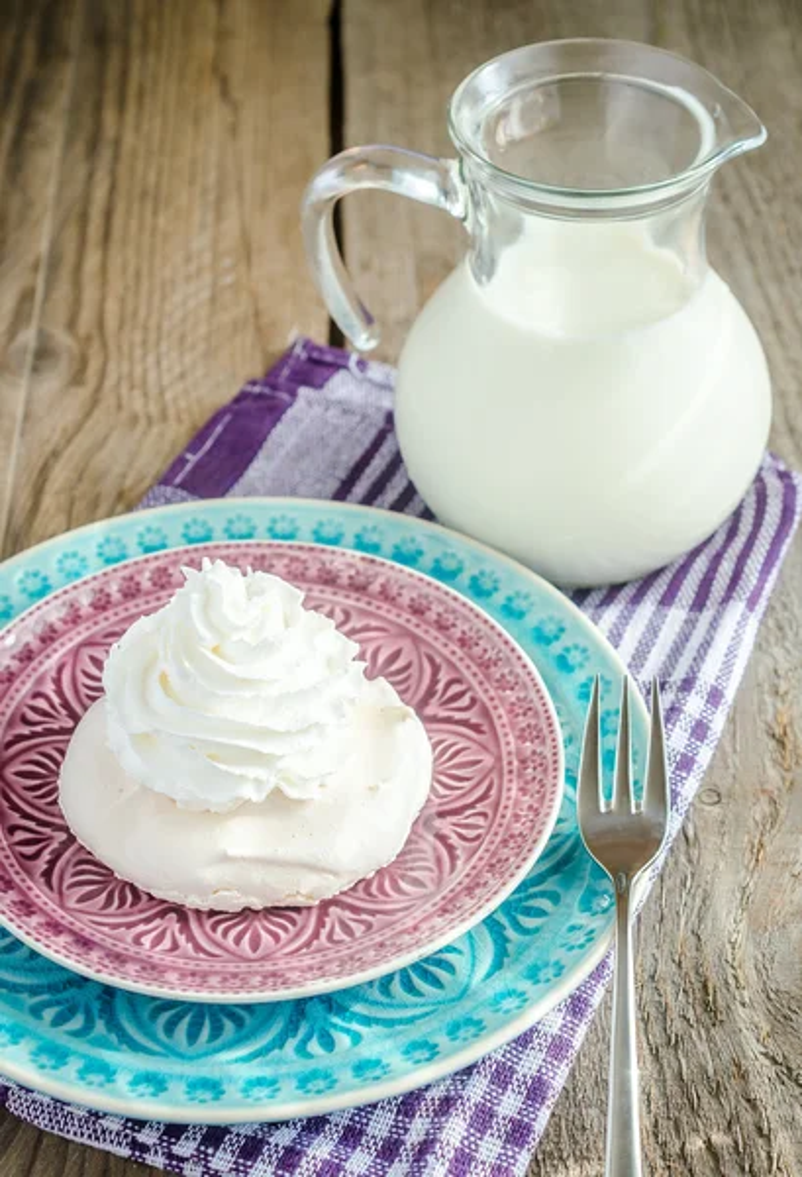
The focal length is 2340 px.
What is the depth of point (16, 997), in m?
0.582
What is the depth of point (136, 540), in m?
0.717
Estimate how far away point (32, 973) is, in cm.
59.0
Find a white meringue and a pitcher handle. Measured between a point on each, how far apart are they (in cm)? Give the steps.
White meringue: at (244, 754), depth ≈ 59.2 cm
Pitcher handle: at (379, 177), depth ≈ 68.7 cm
Gap in the image plane ≈ 16.6 cm
Depth gap = 68.7 - 59.2 = 9.5 cm
Distance = √(gap in the image plane² + depth gap²) = √(16.6² + 9.5²) = 19.1 cm
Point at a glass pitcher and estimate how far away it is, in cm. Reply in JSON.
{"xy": [571, 310], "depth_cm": 68.7}
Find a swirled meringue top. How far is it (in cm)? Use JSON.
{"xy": [230, 693], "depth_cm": 59.8}
